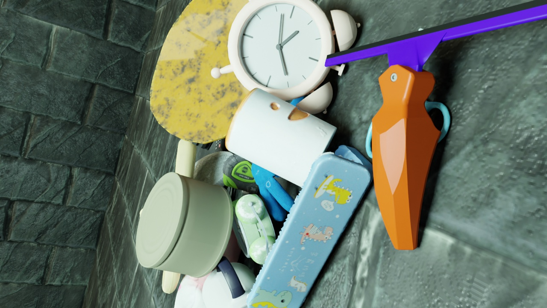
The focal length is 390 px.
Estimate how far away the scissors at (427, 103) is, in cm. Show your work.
Edges: (439, 40), (367, 131)
Real span across the line of sight ≈ 11.0 cm
Apparent span = √((439 − 367)² + (131 − 40)²) = 116 px
Depth = focal length × real span ÷ apparent span = 390 × 11.0 ÷ 116 = 37.0 cm
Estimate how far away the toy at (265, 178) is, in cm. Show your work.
Edges: (292, 100), (281, 221)
Real span across the line of sight ≈ 17.0 cm
Apparent span = √((292 − 281)² + (221 − 100)²) = 121 px
Depth = focal length × real span ÷ apparent span = 390 × 17.0 ÷ 121 = 54.8 cm
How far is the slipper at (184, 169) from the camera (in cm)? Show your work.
Edges: (187, 141), (169, 294)
Real span across the line of sight ≈ 25.4 cm
Apparent span = √((187 − 169)² + (294 − 141)²) = 154 px
Depth = focal length × real span ÷ apparent span = 390 × 25.4 ÷ 154 = 64.3 cm
